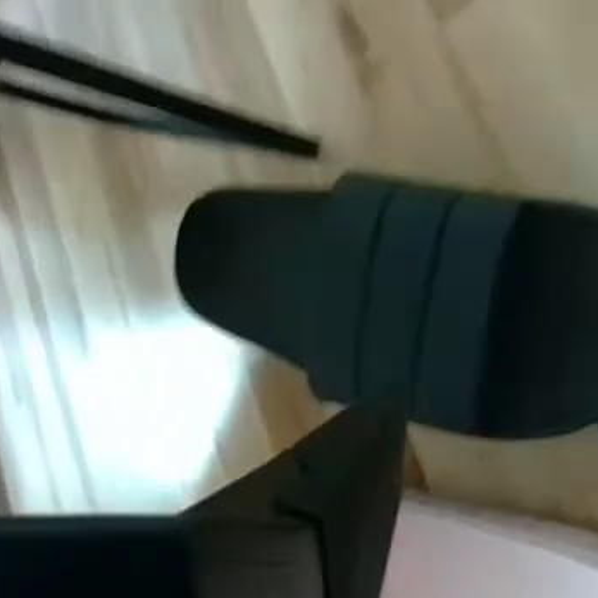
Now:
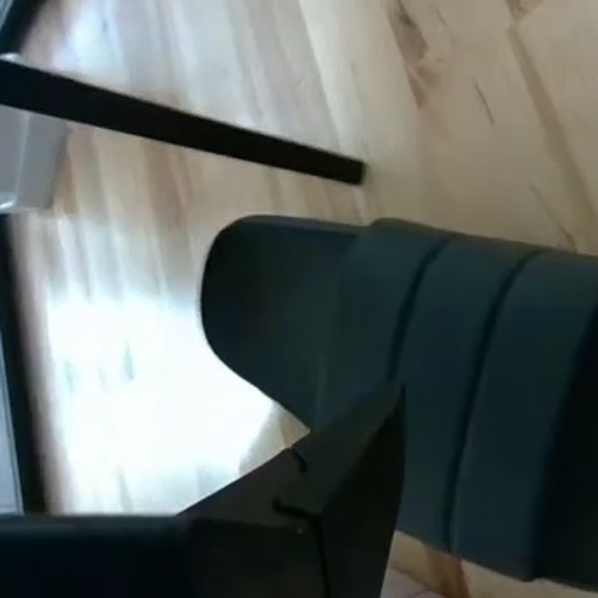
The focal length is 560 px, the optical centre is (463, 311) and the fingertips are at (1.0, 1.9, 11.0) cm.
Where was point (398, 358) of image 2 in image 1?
[370, 291]
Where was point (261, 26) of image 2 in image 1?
[212, 30]
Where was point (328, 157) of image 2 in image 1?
[285, 137]
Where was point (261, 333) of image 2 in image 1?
[239, 289]
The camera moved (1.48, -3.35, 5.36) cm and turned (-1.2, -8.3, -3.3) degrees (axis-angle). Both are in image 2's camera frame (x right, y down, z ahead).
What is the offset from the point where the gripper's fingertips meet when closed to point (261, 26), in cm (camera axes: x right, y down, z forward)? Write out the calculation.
Same point in image 1: (212, 30)
Lens distortion: small
With the camera's turn undone = (212, 30) rotated by (1.2, 8.3, 3.3) degrees = (318, 18)
Disparity in x = 318 - 261 = 57 px
Pixels from centre = 318 - 463 = -145 px
Depth = (focal length * move right - pixels from centre * move ahead) / disparity = (560 * 1.48 - (-145) * 5.36) / 57 = (828.8 - (-777.2)) / 57 = 1606 / 57 = 28.2 cm
Right of the camera ~ -10.3 cm
Down from the camera ~ -14.5 cm
Offset = (right, down, depth) - fingertips = (-10.3, -14.5, 28.2) - (1.0, 1.9, 11.0) = (-11.3, -16.4, 17.2) cm
Between the fingers? no
